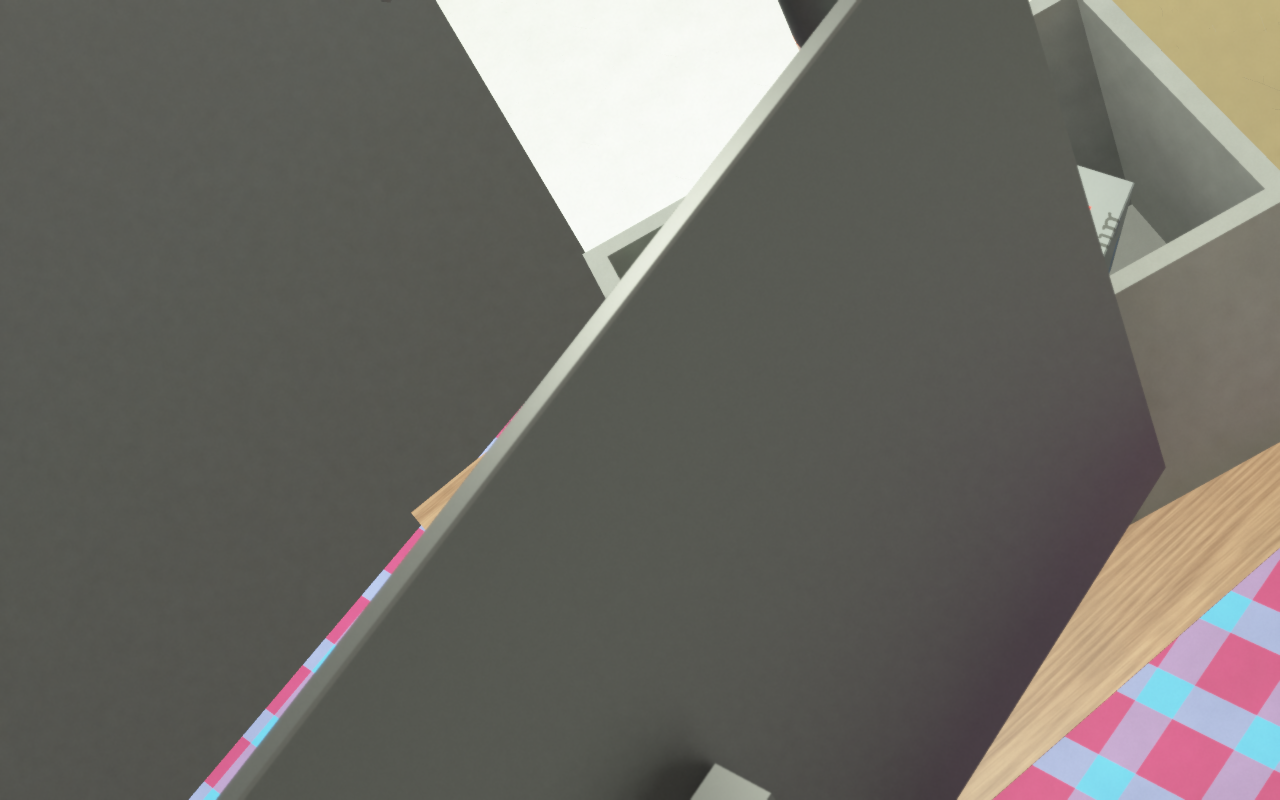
Now determine: the point at (778,738) or the point at (1221,440), which is farther from the camera? -> the point at (1221,440)
What's the camera's distance to the point at (1168,225)? -> 1085 mm
Looking at this photo, what's the depth of the point at (1275,373)? -> 969 mm
How far into the scene is the point at (141,391), counting from the camera? -> 1398 mm
how much further is the point at (42,797) than the point at (1028,633) from the cam -> 607 mm
